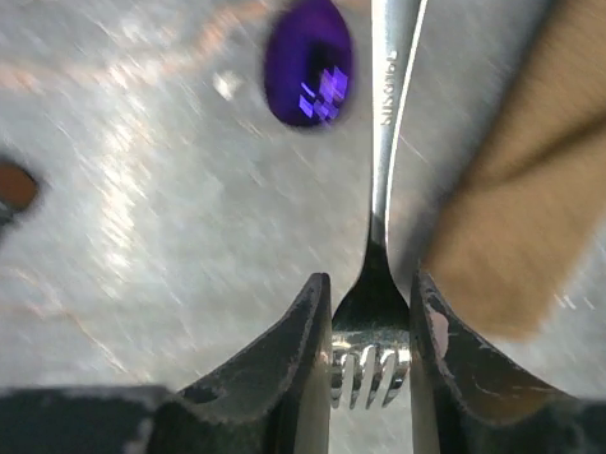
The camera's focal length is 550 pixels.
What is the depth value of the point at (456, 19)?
23.3 centimetres

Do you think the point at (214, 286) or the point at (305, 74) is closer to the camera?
the point at (305, 74)

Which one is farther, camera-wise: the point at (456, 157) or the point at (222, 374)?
the point at (456, 157)

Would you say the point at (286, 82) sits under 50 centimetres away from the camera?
yes

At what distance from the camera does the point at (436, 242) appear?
25.9 centimetres

